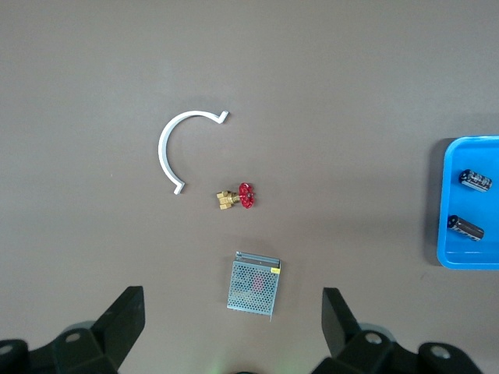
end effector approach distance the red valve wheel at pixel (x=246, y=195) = 43.7 centimeters
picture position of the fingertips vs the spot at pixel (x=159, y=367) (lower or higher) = higher
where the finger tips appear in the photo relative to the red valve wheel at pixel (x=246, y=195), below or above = below
